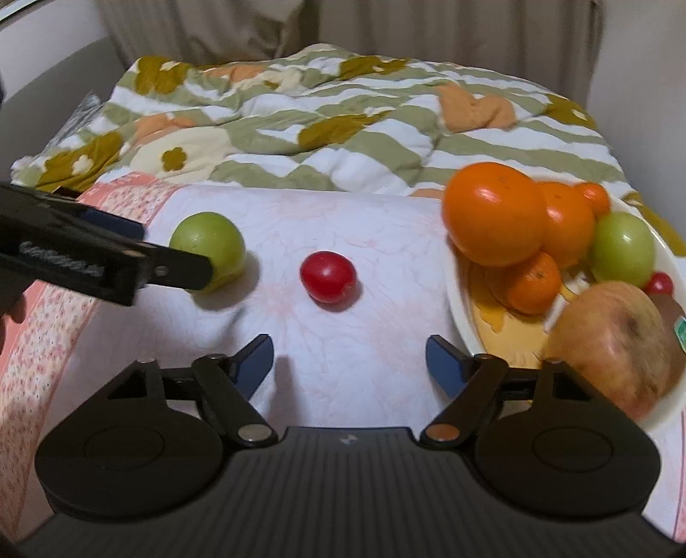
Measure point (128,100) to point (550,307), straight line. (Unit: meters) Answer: 1.248m.
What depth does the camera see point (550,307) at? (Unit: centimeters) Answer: 15.7cm.
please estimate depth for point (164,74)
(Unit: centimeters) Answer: 79.7cm.
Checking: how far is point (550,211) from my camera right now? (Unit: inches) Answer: 6.4in.
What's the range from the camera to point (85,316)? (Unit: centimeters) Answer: 19.9cm.
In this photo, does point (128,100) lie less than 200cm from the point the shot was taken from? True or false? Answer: True.
